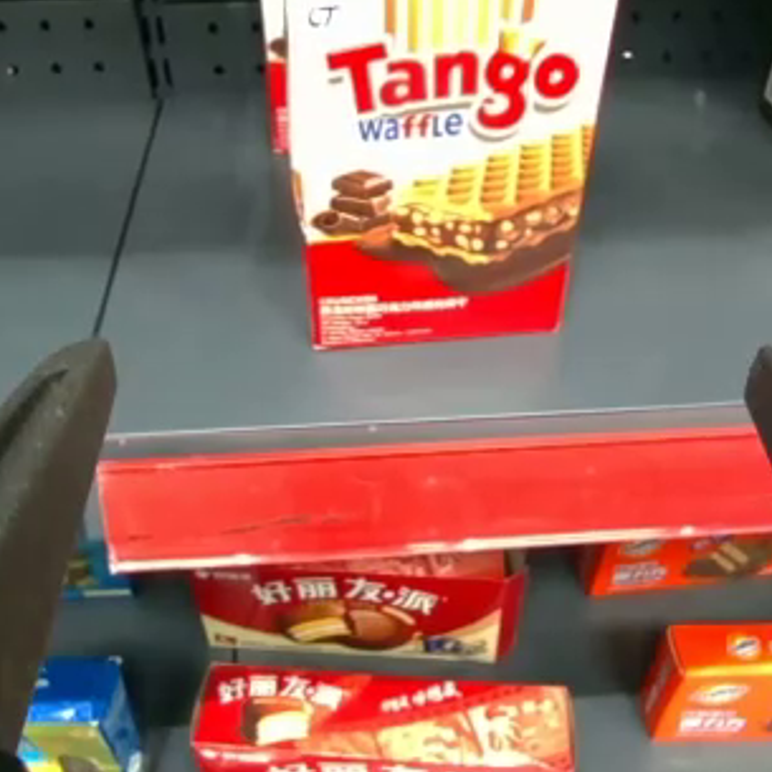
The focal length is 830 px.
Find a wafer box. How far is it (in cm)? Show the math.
Location: (444, 125)
Edges: (289, 143), (593, 143)
Size in the image = 593 - 289 = 304 px
True size ≈ 9.9 cm
Depth = focal length * true size / size in the image = 830 * 9.9 / 304 = 27.0 cm
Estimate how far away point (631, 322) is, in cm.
32.3
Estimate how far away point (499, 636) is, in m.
0.614
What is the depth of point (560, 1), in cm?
23.7
